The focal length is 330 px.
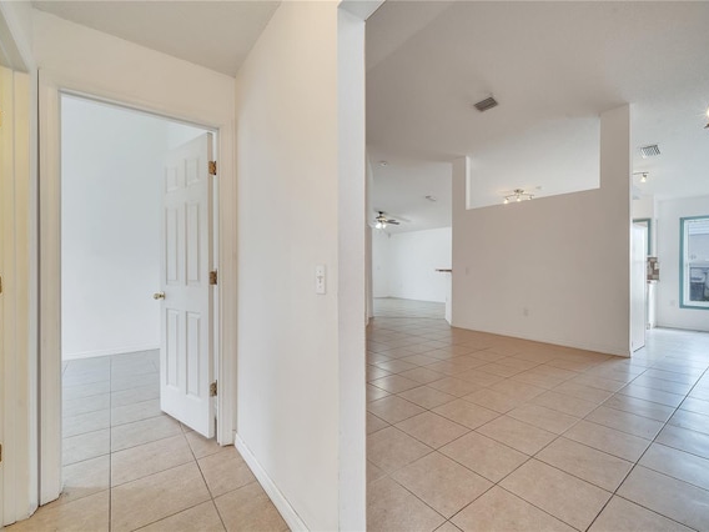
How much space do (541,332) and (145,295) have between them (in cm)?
578

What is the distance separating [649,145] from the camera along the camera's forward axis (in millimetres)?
4585

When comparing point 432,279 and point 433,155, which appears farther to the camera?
point 432,279

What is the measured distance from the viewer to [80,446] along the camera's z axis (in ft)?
7.36

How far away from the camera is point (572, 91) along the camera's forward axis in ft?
11.4

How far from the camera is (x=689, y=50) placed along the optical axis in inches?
106

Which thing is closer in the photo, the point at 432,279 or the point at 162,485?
the point at 162,485

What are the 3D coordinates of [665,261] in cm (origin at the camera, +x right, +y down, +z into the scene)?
(683, -9, 687)

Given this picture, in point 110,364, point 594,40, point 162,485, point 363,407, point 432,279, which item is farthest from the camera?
point 432,279

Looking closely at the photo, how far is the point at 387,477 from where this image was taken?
1.81m

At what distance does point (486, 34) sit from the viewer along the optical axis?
2.65 m

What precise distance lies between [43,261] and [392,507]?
2172 millimetres

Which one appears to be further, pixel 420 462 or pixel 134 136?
pixel 134 136

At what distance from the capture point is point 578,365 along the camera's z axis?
368 centimetres

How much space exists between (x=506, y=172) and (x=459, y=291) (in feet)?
8.20

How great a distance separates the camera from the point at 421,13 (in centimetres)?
234

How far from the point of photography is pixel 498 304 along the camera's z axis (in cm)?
538

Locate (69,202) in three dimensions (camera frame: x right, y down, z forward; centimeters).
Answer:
(-355, -79, 420)

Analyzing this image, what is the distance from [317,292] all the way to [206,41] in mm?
1743

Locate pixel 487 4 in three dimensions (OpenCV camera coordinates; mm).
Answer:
(977, -1909, 2343)

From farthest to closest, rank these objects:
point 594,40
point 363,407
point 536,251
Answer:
point 536,251, point 594,40, point 363,407

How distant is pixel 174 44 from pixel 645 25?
344cm

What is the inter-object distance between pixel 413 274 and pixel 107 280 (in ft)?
30.4
